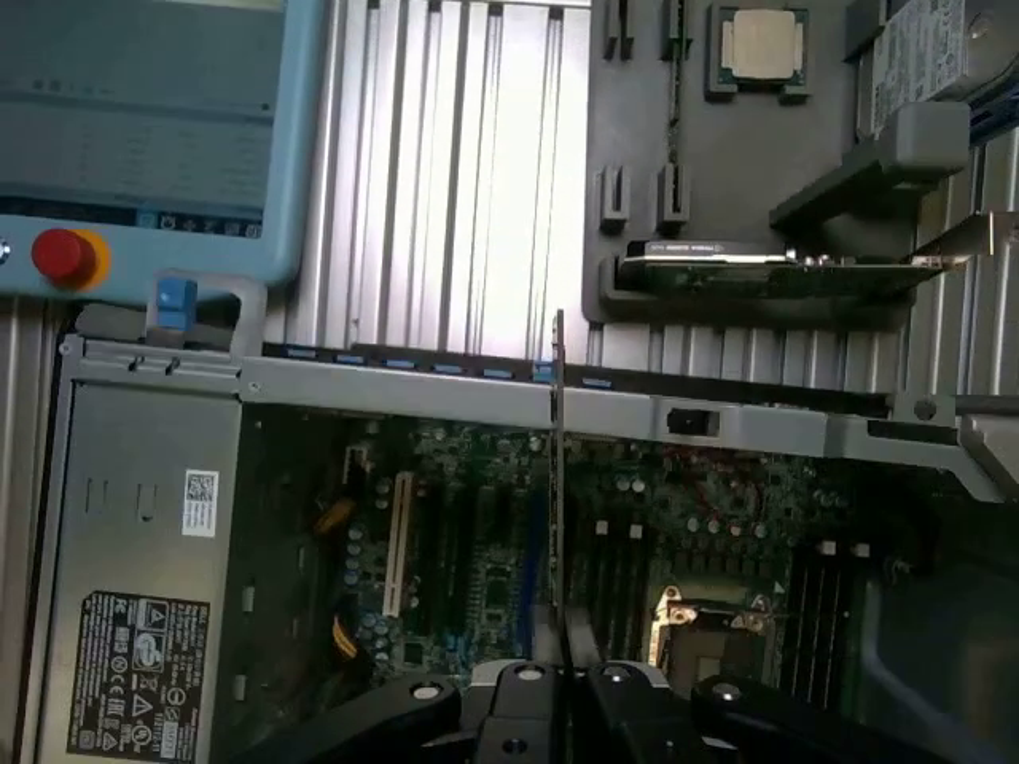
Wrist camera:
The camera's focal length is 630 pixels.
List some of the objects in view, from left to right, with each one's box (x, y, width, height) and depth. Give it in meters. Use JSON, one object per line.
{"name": "open silver computer case", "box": [18, 274, 1001, 490], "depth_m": 0.255}
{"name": "green computer motherboard", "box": [218, 406, 683, 342], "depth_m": 0.387}

